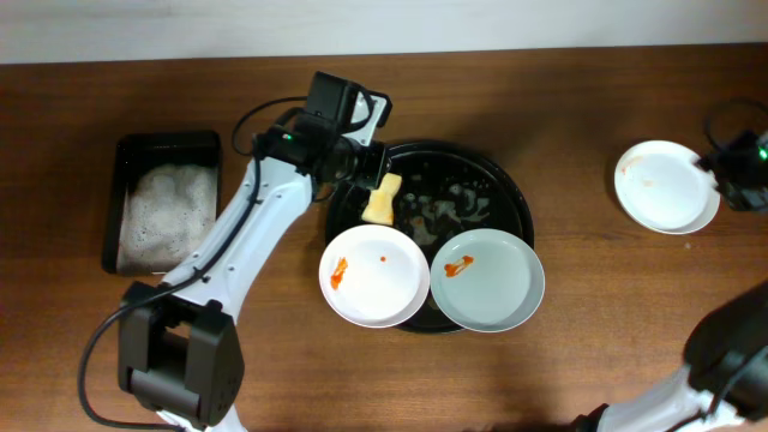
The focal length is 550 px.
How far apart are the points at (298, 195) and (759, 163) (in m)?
0.58
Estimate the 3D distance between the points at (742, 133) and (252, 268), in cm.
65.9
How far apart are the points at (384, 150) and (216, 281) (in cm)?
33.5
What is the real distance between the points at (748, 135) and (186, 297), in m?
0.72
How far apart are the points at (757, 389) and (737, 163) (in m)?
0.35
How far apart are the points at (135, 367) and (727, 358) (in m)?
0.52
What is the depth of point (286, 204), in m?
0.54
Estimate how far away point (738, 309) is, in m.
0.49
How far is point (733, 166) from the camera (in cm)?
72.8
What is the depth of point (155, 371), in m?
0.47
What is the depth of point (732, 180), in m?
0.73
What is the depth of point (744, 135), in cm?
72.7
